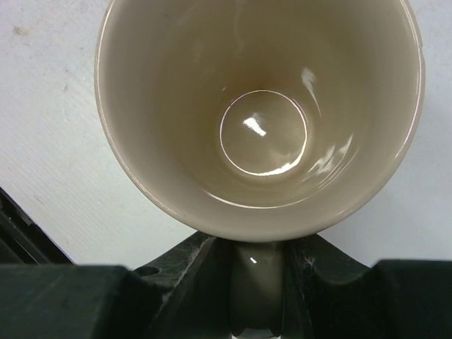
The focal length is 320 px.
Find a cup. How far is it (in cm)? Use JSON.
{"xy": [259, 93], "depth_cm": 17.1}
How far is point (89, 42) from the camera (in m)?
0.23
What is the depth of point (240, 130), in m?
0.17
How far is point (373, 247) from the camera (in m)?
0.23
